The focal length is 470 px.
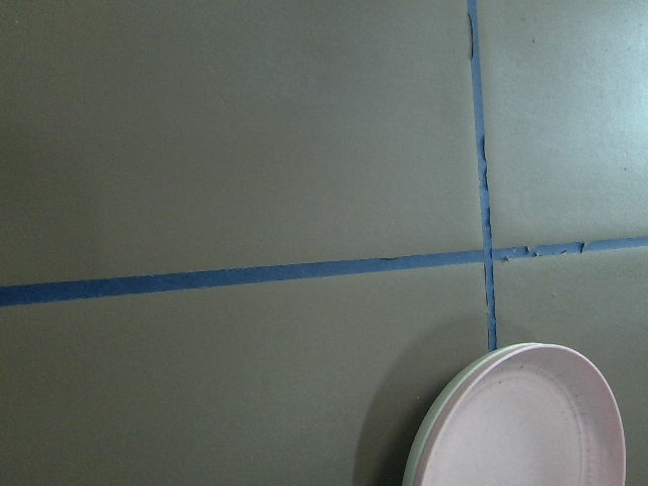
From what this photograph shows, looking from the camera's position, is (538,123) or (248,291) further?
(538,123)

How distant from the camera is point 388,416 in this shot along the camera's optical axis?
1.097 feet

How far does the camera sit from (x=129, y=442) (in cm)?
25.6

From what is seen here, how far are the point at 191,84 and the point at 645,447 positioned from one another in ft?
1.798

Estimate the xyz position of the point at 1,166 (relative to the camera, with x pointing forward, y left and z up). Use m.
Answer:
(0.233, 0.160, 0.039)

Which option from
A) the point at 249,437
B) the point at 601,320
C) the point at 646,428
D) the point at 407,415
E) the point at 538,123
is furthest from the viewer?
the point at 646,428

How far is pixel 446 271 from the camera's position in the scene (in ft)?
1.191

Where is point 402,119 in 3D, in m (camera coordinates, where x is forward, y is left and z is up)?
(0.347, -0.057, 0.093)

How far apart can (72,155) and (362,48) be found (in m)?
0.203

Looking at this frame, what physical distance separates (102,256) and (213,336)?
7.6 cm

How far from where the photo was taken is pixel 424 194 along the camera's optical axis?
1.165ft

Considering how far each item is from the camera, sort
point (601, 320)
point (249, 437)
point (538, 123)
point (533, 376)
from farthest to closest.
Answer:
point (601, 320), point (538, 123), point (533, 376), point (249, 437)

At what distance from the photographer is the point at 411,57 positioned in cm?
35.2

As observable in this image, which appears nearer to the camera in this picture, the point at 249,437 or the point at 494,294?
the point at 249,437

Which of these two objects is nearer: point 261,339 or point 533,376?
point 261,339

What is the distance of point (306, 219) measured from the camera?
309mm

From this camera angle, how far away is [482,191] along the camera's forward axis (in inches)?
15.04

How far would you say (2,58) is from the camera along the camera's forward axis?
234 millimetres

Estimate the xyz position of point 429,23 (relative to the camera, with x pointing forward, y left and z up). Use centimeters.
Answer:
(36.1, -8.1, 17.0)

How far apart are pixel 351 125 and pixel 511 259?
183 millimetres

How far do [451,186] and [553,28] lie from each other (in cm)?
19.7

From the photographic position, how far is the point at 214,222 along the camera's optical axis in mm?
281

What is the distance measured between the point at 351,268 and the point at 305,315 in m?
0.046
